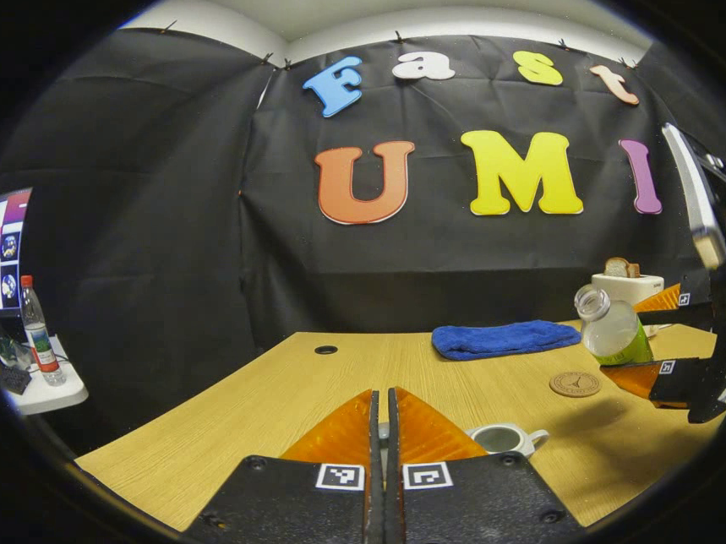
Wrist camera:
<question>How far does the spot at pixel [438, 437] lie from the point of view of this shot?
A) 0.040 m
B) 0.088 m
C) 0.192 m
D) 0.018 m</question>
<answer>B</answer>
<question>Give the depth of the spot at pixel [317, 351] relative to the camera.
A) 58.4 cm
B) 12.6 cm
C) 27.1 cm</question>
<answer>A</answer>
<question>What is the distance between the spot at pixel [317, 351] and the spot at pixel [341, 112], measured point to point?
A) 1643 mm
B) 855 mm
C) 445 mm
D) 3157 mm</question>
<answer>B</answer>
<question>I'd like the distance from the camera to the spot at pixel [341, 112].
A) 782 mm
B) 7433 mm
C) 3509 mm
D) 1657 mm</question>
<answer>A</answer>
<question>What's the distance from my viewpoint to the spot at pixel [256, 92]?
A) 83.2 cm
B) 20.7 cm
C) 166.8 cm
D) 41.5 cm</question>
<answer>A</answer>
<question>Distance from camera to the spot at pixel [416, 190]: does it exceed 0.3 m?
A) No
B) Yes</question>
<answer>B</answer>
